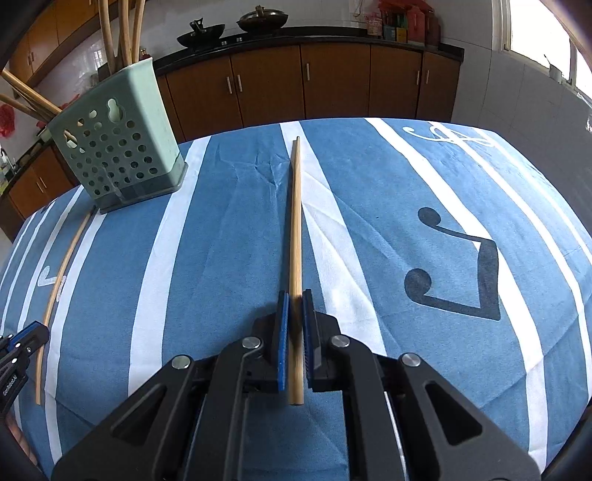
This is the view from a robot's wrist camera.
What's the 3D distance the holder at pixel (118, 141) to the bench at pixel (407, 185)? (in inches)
11.2 in
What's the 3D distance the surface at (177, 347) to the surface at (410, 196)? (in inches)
8.6 in
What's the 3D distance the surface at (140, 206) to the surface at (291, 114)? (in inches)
49.4 in
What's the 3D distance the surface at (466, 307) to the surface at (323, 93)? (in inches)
54.1 in
